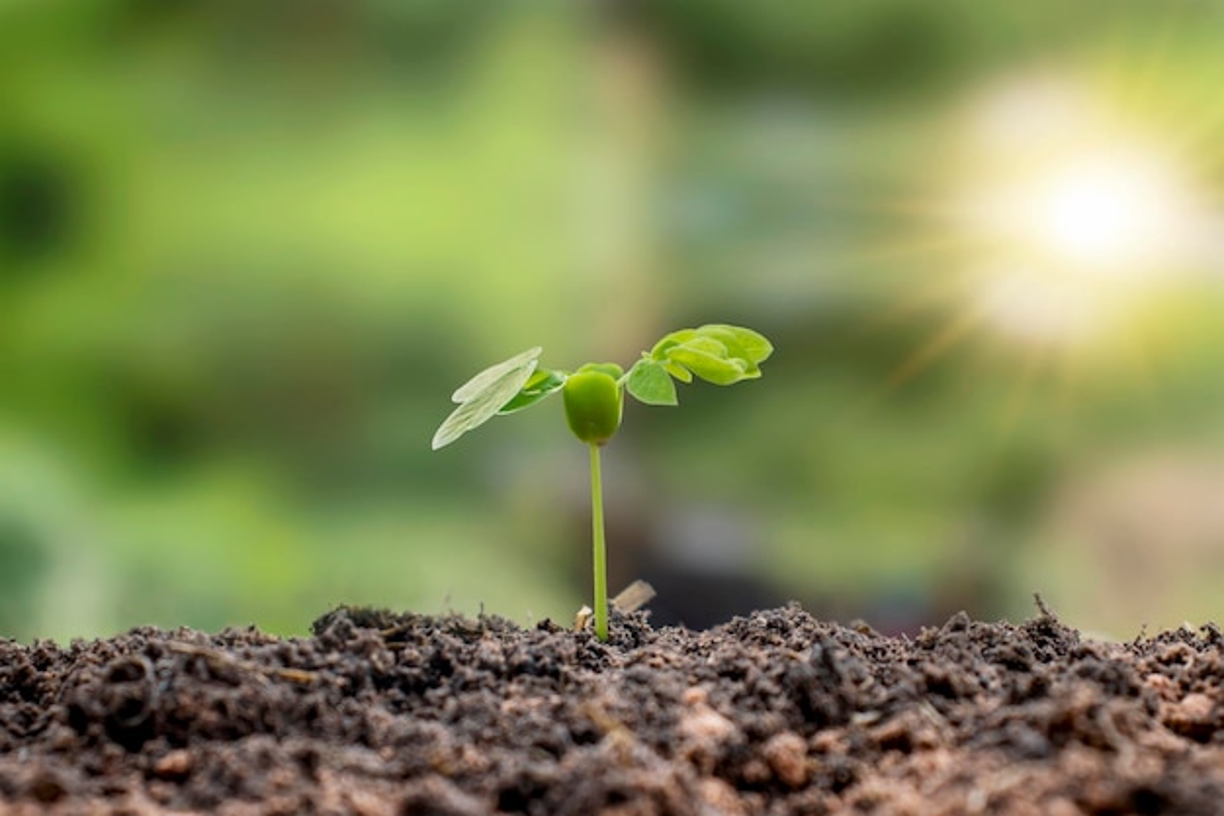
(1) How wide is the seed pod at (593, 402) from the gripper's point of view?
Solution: 0.4 inches
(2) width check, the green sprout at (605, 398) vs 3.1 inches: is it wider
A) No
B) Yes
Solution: A) No
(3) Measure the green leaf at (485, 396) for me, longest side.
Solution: 0.9 inches
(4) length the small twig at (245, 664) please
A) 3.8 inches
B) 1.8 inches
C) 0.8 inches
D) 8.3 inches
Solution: C) 0.8 inches
